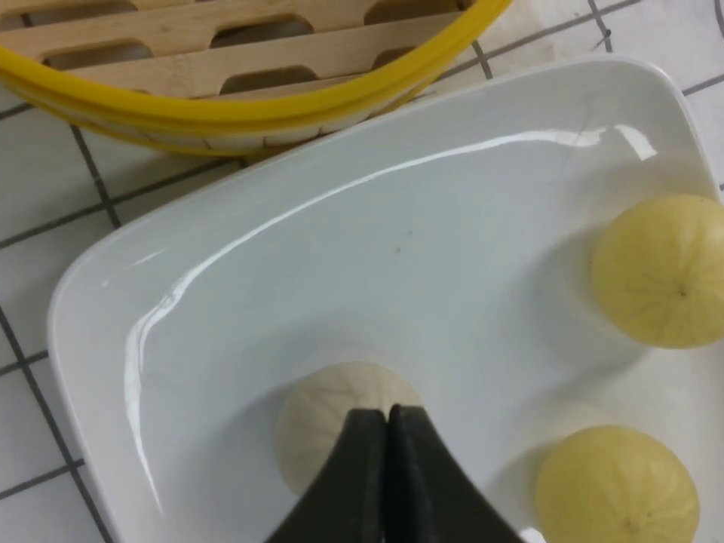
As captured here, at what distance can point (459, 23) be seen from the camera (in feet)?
0.609

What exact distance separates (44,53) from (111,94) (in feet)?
0.119

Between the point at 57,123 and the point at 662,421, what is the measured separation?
0.248 meters

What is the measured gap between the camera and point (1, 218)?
0.230 m

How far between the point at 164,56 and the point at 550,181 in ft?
0.467

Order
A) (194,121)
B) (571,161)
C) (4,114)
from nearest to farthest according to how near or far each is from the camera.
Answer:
(194,121), (4,114), (571,161)

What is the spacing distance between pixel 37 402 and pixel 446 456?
0.611ft

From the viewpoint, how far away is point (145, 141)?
0.706ft

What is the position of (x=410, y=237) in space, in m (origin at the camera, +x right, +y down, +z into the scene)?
(0.018, -0.012, 0.247)

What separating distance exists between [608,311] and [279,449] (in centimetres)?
12.2

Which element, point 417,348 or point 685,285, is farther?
point 417,348

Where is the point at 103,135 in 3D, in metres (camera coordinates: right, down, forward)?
(-0.088, -0.046, 0.232)

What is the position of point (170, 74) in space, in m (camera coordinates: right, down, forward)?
(-0.056, -0.058, 0.200)

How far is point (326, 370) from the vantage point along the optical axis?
0.234 m

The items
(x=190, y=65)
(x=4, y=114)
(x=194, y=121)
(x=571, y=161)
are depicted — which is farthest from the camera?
(x=571, y=161)

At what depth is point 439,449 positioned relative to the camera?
0.099m

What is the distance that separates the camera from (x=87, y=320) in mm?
218

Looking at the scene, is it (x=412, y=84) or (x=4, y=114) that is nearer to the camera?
(x=412, y=84)

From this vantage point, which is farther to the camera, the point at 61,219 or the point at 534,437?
the point at 534,437

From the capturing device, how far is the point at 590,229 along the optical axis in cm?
25.9

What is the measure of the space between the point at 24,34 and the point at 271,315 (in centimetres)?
11.3

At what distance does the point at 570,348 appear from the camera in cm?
26.0

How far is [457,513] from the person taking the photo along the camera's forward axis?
0.266ft
